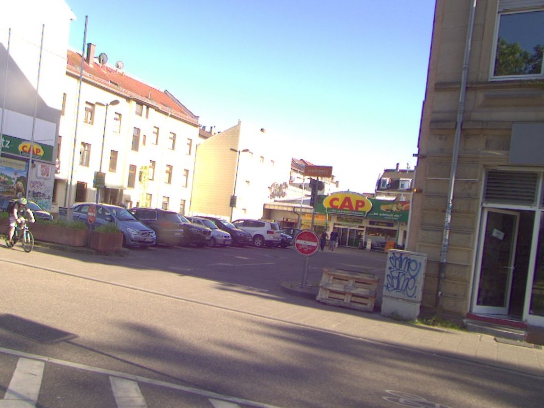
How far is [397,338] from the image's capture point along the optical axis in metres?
8.94

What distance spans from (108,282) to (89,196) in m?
33.4

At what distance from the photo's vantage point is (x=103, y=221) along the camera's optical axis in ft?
61.8

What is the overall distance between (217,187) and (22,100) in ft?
88.8

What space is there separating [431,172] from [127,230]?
11853 mm

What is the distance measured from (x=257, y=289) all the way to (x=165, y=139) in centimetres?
4129

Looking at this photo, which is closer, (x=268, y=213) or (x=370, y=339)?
(x=370, y=339)

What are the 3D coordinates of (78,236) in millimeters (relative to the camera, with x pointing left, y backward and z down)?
(6499, -15630, 1034)

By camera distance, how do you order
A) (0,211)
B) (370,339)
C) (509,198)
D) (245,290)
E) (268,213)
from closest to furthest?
(370,339)
(509,198)
(245,290)
(0,211)
(268,213)

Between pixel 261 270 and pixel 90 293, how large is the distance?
9116mm

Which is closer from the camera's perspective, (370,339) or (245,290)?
(370,339)

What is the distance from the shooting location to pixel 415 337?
9.18 meters

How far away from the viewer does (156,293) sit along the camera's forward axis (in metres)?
10.7

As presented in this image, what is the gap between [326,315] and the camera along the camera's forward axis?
33.6 feet

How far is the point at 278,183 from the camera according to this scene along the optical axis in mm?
63412

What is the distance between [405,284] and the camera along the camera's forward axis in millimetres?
10478

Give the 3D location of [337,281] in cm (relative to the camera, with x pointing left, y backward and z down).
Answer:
(-154, -1163, 178)

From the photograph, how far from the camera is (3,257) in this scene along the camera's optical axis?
1349cm

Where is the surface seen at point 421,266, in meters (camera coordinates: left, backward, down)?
(-3.10, -10.38, 1.27)

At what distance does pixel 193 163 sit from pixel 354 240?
2066 centimetres

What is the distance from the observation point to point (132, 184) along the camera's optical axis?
47.2 metres

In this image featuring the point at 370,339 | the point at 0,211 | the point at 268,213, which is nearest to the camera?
the point at 370,339

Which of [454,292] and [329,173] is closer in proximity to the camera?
[454,292]
